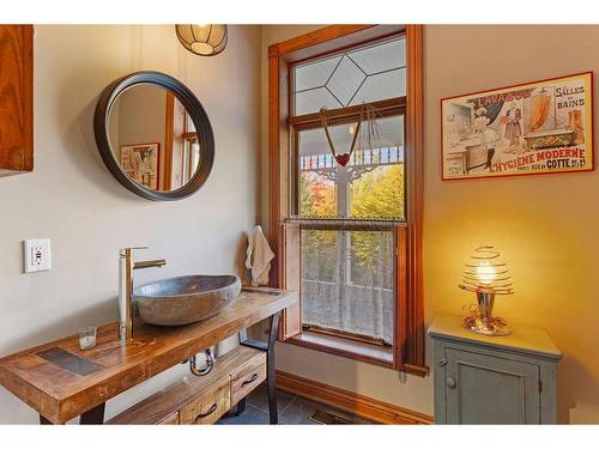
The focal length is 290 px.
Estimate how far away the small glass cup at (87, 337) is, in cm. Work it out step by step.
Edges: (87, 326), (87, 348)
Real span ~ 8.1 cm
Span in pixels = 348 - 326 = 22 px
Depth = focal length * real span / span in pixels = 290 * 8.1 / 22 = 106.8 cm
